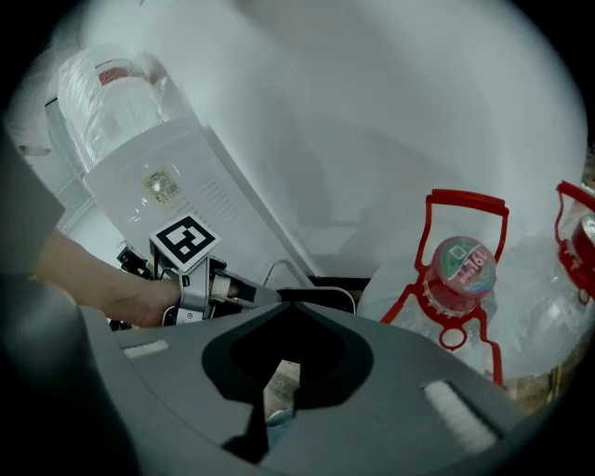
Q1. closest to cam between the surface at (200, 156) and the surface at (267, 296)?
[1] the surface at (267, 296)
[2] the surface at (200, 156)
A1. 1

Q2. For this image, is the camera closer to the surface at (312, 197) or not, when compared with the surface at (306, 247)?
[1] No
[2] Yes
A2. 2

Q3. quick check: the surface at (235, 177) or the white appliance seen at (176, 185) closer to cam?
[1] the white appliance seen at (176, 185)
[2] the surface at (235, 177)
A3. 1

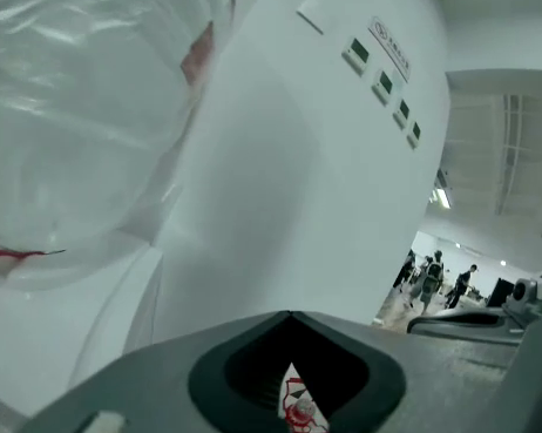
Q4. closest to cam between the surface at (201, 297) and the surface at (316, 203)?
[1] the surface at (316, 203)
[2] the surface at (201, 297)
A4. 2

Q5. For this image, is the camera closer to the surface at (402, 205) or not, when compared with the surface at (156, 299)?
[1] No
[2] Yes
A5. 1

Q6. quick check: the surface at (230, 68) or the surface at (227, 319) closer to cam?
[1] the surface at (230, 68)
[2] the surface at (227, 319)
A6. 1

